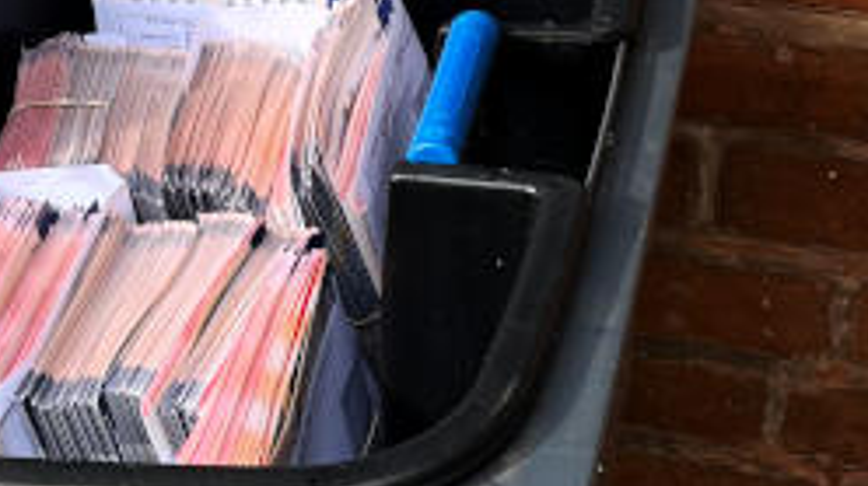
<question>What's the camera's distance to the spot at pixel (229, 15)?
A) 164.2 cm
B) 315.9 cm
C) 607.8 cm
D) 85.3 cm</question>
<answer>A</answer>
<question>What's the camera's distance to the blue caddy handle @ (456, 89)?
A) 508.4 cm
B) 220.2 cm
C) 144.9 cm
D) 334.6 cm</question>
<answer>C</answer>
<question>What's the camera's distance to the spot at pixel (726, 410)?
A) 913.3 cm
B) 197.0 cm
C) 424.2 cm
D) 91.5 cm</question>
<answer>B</answer>
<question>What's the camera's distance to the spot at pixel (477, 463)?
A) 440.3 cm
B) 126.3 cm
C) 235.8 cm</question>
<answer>B</answer>
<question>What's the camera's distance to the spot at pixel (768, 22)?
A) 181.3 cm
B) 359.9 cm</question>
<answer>A</answer>
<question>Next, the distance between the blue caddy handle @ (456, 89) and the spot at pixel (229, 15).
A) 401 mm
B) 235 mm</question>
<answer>B</answer>
